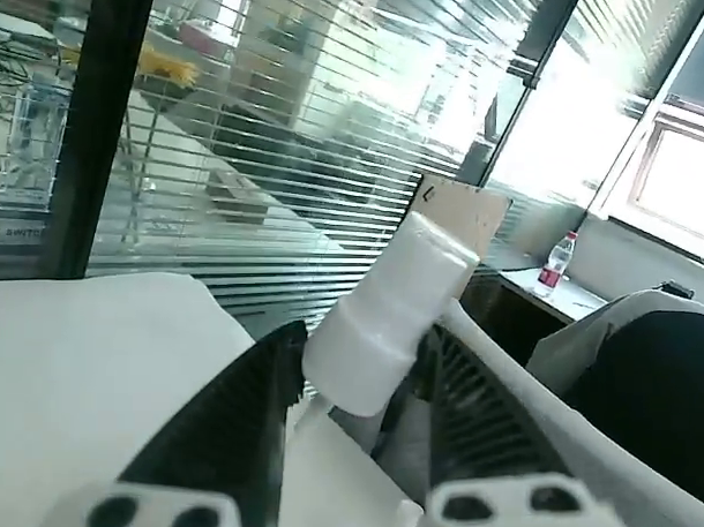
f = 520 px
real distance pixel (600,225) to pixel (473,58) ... 1601 millimeters.
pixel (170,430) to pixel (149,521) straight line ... 23 millimeters.
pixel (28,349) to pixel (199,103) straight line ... 443 millimeters.
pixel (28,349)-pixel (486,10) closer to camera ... Pixel (28,349).
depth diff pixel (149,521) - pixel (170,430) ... -22 millimeters.
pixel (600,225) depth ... 2521 millimeters.
